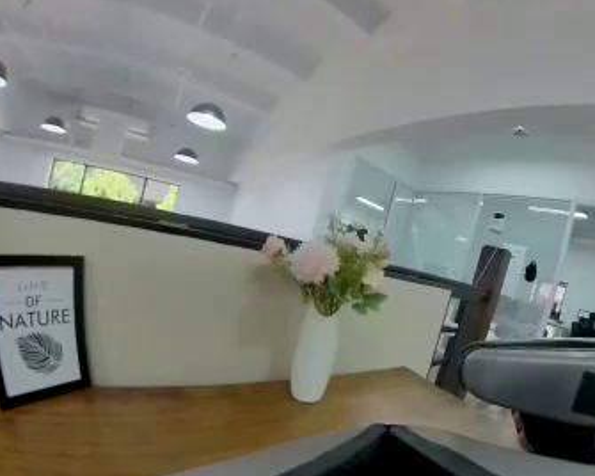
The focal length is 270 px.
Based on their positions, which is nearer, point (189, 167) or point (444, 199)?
point (444, 199)

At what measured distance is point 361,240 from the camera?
0.42 meters

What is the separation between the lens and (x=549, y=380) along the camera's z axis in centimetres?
6.4

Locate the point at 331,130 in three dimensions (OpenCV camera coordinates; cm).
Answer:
(33.5, -122.2, 303.5)

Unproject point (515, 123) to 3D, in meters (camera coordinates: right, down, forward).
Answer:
(1.414, -0.888, 1.427)

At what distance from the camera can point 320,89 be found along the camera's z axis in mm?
3501

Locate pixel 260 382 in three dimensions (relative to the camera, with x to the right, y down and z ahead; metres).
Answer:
(-0.087, 0.279, 0.495)

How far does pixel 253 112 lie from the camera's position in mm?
5061

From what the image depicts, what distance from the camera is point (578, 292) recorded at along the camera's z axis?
2.46 metres

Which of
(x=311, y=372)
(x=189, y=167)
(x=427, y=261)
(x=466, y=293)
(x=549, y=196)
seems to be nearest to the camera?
(x=311, y=372)

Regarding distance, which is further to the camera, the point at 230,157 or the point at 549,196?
the point at 230,157

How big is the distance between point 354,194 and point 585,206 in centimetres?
293.8

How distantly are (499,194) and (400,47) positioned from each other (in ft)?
6.98

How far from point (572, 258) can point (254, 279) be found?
4.61 meters

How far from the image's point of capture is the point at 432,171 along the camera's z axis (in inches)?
148.88

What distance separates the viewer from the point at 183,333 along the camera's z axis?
18.01 inches

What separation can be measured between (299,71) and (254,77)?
71.2 cm

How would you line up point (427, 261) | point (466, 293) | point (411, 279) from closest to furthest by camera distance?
1. point (411, 279)
2. point (466, 293)
3. point (427, 261)

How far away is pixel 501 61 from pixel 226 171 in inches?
208.15

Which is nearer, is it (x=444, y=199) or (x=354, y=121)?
(x=354, y=121)

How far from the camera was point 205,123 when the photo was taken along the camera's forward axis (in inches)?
141.34

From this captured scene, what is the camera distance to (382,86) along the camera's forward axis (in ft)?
7.97

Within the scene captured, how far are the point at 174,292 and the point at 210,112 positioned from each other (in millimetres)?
3526
